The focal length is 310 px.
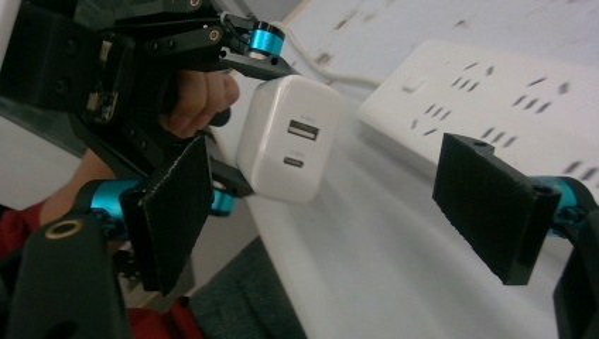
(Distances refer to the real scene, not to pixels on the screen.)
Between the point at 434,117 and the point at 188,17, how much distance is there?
0.155 meters

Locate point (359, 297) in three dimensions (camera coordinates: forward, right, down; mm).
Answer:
(193, 38, 81)

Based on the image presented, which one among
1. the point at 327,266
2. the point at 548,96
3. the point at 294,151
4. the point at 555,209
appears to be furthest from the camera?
the point at 327,266

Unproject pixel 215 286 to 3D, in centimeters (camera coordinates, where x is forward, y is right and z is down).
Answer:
(39.2, -10.7, 15.0)

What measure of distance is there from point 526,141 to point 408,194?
0.249 feet

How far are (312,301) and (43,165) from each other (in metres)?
1.895

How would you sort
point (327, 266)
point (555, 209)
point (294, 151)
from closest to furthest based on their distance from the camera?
point (555, 209) → point (294, 151) → point (327, 266)

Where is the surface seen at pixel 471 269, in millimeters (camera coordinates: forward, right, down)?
(166, 93, 54)

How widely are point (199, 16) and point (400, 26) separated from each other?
9.70 inches

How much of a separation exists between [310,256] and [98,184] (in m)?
0.171

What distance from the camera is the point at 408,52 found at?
29.4cm

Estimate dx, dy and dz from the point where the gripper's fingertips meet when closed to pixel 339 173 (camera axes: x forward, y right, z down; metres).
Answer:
(0.148, 0.026, -0.003)

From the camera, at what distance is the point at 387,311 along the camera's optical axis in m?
0.178

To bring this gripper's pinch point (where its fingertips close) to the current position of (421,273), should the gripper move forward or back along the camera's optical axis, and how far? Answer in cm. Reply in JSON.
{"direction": "forward", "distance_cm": 6.7}

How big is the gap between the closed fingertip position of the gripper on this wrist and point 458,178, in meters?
0.045

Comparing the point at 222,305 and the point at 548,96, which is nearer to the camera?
the point at 548,96

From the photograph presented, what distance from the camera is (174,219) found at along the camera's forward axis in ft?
0.270

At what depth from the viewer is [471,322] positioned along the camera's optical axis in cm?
15.3

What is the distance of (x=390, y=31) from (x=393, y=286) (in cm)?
26.6

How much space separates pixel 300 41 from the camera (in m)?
0.443

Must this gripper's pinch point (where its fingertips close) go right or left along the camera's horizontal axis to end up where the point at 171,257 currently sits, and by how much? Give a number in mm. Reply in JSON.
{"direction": "left", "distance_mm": 43}

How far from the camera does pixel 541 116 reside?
0.158 m

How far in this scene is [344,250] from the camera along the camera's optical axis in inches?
8.57

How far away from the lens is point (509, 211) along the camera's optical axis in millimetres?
77

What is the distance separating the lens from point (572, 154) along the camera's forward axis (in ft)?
0.462

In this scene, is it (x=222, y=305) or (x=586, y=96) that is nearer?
(x=586, y=96)

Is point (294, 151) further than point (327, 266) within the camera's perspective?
No
